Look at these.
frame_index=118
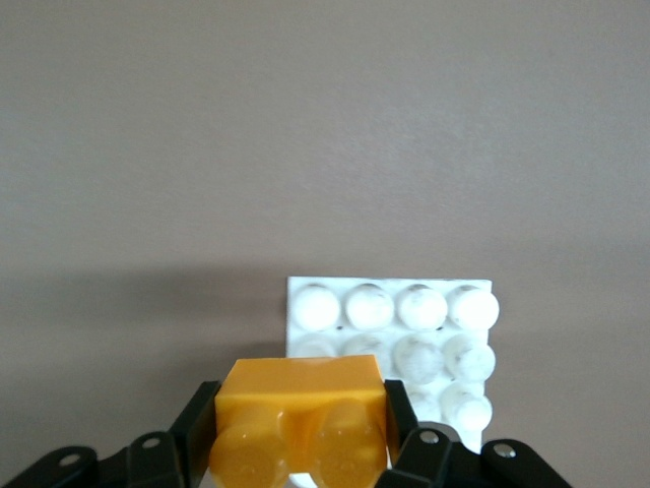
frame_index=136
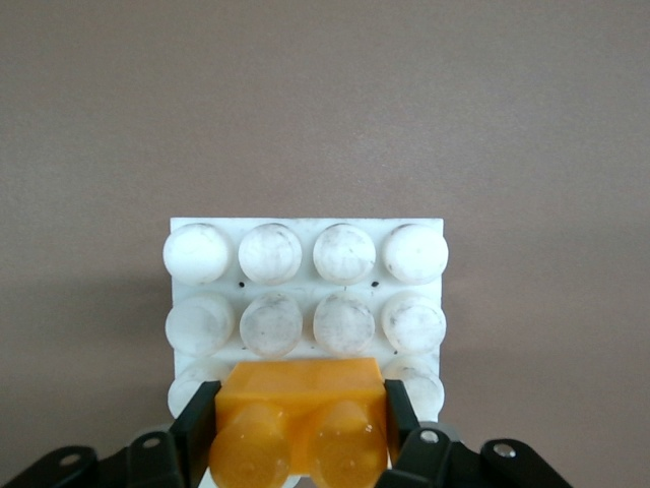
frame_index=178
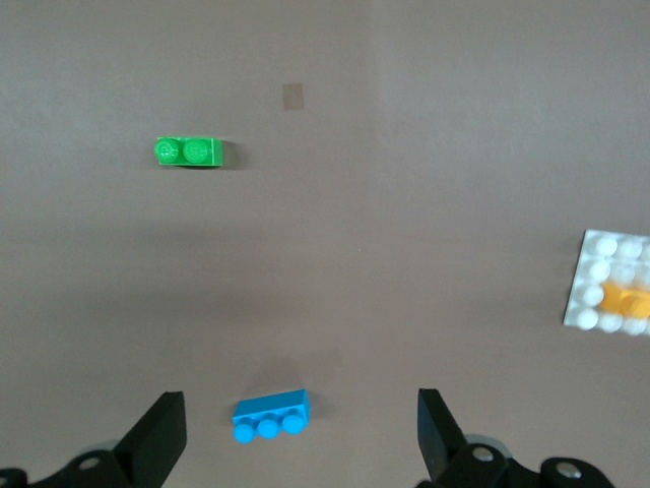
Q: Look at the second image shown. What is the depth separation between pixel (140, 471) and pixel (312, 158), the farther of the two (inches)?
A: 3.6
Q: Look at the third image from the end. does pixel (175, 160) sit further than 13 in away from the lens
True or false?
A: False.
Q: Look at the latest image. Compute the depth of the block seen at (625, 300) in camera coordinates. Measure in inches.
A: 19.5
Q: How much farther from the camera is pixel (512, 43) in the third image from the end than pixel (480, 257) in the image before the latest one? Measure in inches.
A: 1.9
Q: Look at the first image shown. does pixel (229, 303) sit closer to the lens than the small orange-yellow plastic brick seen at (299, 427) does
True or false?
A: False.
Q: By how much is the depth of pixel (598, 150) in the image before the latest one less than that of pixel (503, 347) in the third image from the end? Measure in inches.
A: 2.6
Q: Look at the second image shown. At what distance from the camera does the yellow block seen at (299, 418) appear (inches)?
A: 5.5
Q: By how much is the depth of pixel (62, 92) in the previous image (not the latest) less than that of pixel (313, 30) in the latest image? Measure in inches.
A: 10.6
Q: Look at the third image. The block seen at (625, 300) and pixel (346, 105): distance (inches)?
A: 16.9
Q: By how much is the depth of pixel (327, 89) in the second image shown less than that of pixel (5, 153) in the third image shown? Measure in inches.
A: 11.5
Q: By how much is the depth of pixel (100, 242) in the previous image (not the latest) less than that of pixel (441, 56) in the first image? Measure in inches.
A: 2.0
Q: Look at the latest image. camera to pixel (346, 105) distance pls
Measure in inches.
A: 18.3
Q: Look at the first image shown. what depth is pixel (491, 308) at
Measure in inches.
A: 8.9
